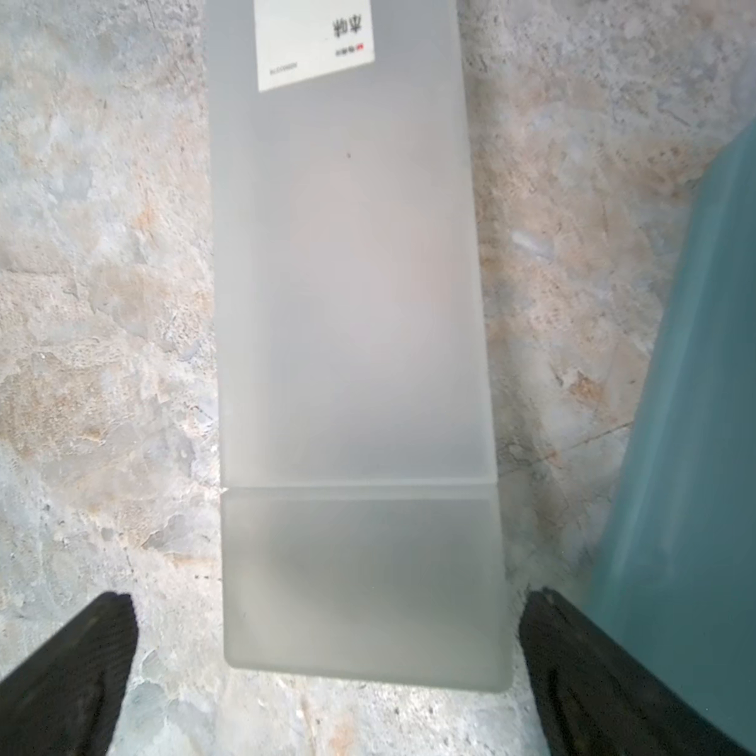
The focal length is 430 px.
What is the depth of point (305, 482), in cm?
12.3
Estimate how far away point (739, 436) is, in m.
0.090
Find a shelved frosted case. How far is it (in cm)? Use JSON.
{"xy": [362, 539], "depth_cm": 11.6}
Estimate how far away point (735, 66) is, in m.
0.106
